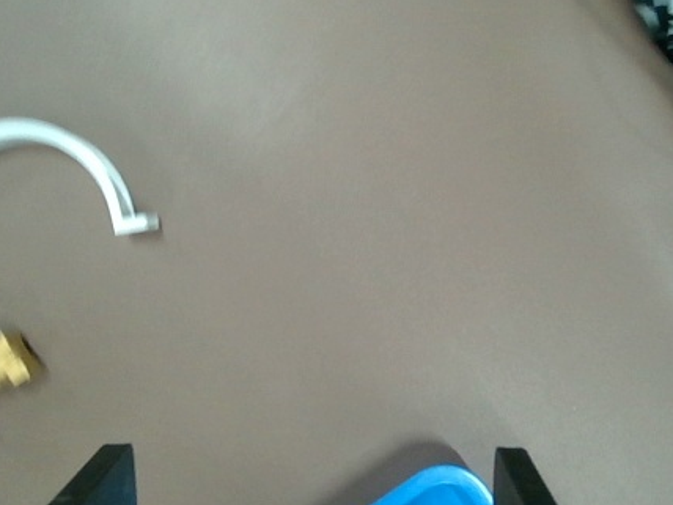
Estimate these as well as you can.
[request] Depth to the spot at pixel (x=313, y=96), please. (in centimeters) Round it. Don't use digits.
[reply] Forty-seven centimetres.
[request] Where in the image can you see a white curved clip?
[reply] (x=21, y=131)
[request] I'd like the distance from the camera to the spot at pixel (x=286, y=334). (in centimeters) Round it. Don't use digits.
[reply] Forty-seven centimetres.
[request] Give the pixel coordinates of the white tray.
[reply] No white tray in this image.
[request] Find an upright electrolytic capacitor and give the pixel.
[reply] No upright electrolytic capacitor visible.
